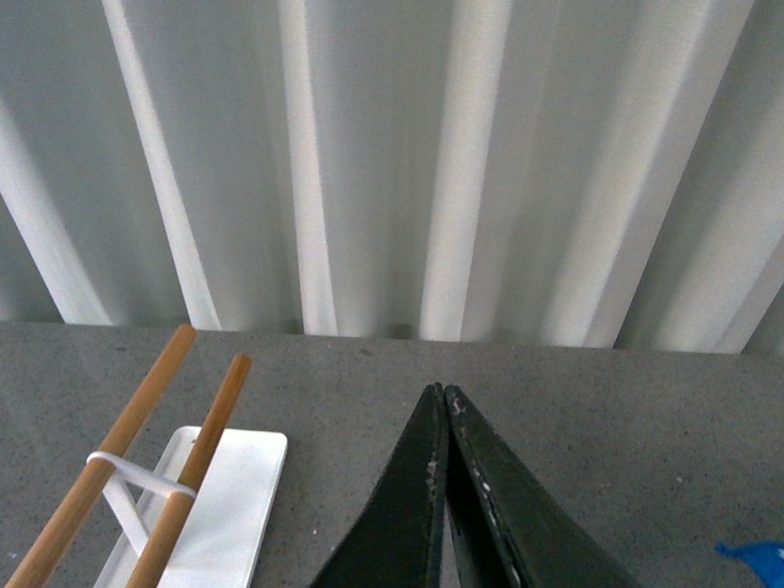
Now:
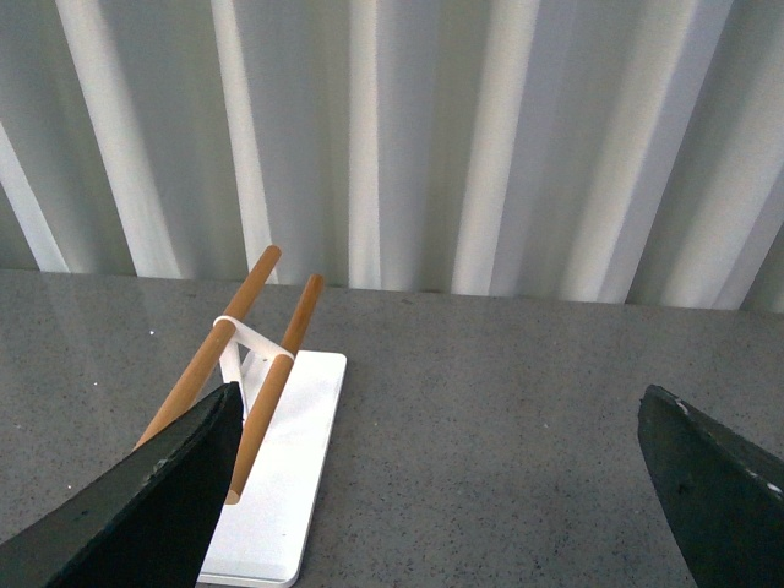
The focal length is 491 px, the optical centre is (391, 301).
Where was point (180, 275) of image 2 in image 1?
[110, 321]
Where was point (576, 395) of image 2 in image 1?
[553, 482]
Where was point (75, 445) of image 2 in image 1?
out of view
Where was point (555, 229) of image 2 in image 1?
[535, 267]
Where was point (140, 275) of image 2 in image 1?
[66, 321]
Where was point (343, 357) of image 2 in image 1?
[283, 437]
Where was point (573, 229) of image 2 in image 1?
[556, 268]
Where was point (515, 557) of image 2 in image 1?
out of view
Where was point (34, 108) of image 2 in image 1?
out of view
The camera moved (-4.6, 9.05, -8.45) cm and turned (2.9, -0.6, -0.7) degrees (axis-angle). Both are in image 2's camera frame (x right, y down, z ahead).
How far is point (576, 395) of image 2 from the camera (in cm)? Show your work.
In image 1: (553, 482)
Lens distortion: small
With the camera's turn undone = (553, 482) rotated by (-2.9, 0.6, 0.7) degrees = (560, 514)
Disparity in y = 514 - 395 = 119 px
Pixels from centre = 514 - 301 = 213 px
Depth = (focal length × move down - pixels from centre × move ahead) / disparity = (491 × 9.05 - 213 × (-8.45)) / 119 = (4443.55 - (-1799.85)) / 119 = 6243.4 / 119 = 52.5 cm
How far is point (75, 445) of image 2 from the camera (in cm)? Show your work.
In image 1: out of view, so can't triangulate
Depth by eye ≈ 43.8 cm
